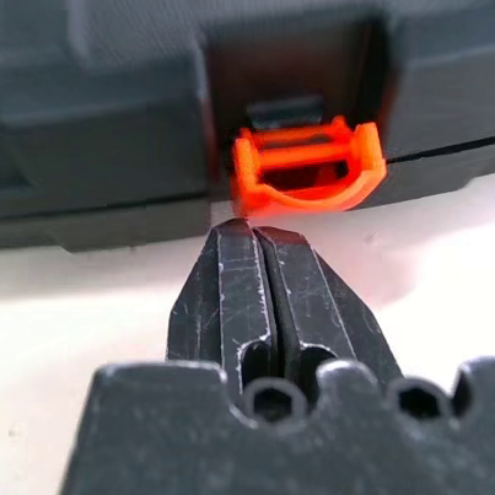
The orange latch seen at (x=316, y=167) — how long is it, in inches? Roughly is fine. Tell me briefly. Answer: The physical length of the orange latch seen at (x=316, y=167) comes to roughly 1 inch.
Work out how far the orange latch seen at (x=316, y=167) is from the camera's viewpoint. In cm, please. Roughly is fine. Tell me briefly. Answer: The camera is separated from the orange latch seen at (x=316, y=167) by 10 centimetres.
